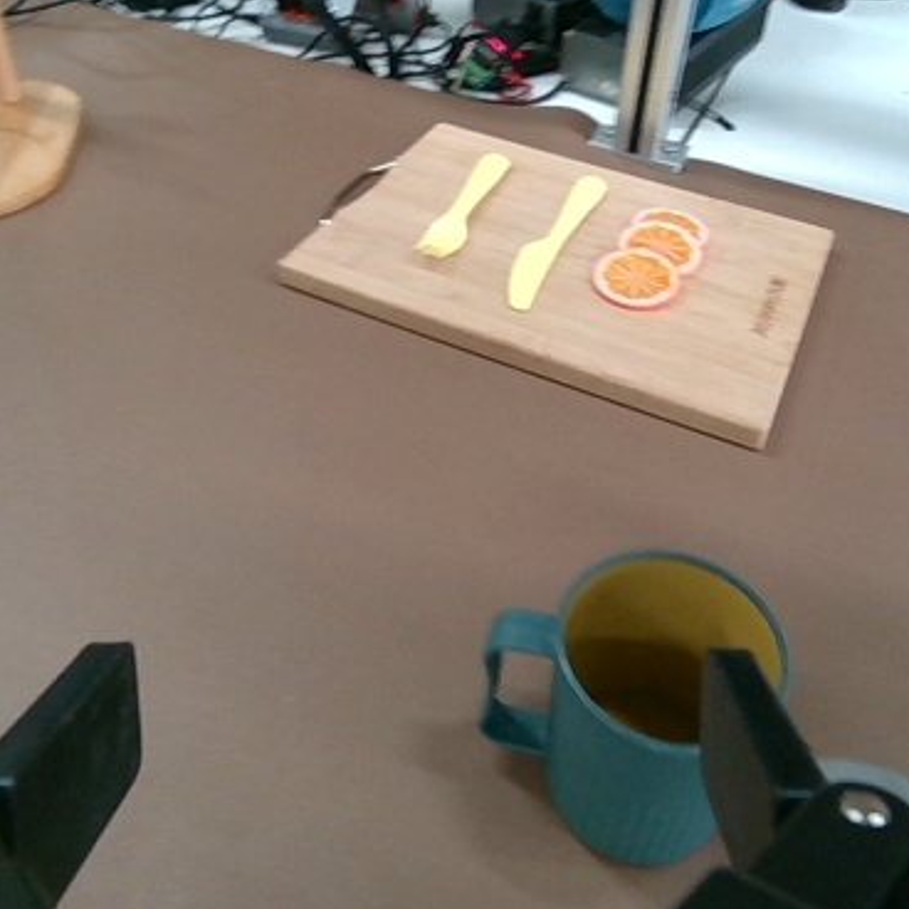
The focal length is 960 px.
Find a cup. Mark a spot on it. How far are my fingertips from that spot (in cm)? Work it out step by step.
Where the fingertips would meet: at (419, 701), depth ≈ 16.4 cm
Cup: at (633, 631), depth ≈ 38.6 cm
Ahead = object depth - fingertip depth = 38.6 - 16.4 = 22.2 cm
Right of the fingertips ≈ 7.3 cm
Down from the fingertips ≈ 5.6 cm
Total distance = √(ahead² + right² + down²) = √(22.2² + 7.3² + 5.6²) = 24.0 cm
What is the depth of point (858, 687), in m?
0.435
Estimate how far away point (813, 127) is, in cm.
90.4
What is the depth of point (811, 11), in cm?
114.4
